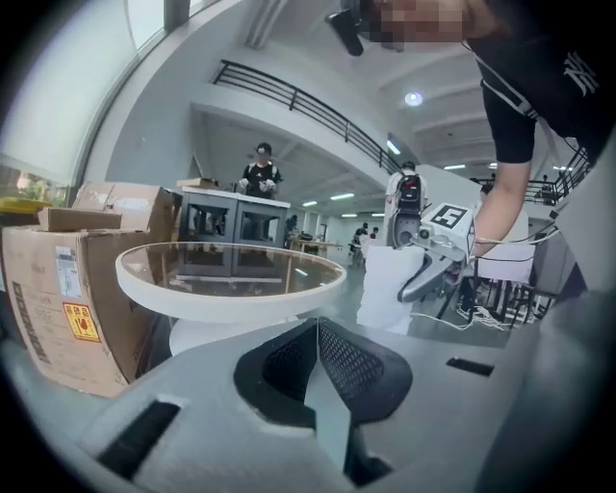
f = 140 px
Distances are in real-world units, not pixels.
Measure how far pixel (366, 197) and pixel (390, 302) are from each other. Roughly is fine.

Straight-line distance, pixel (366, 197) to pixel (390, 302): 612 cm.

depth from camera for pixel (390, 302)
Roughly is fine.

Looking through the camera, pixel (390, 302) is about 18 cm away.

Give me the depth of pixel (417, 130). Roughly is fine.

The camera is separated from pixel (417, 130) by 470 cm.

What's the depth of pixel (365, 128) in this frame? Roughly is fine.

The camera sees pixel (365, 128) at a depth of 354 cm.

